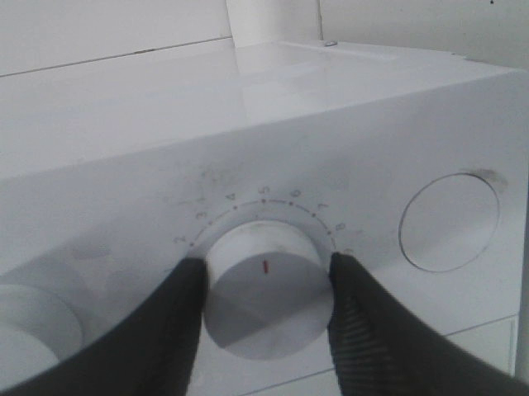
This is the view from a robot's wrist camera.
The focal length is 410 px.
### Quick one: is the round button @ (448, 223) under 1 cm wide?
no

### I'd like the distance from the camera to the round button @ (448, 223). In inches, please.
5.4 in

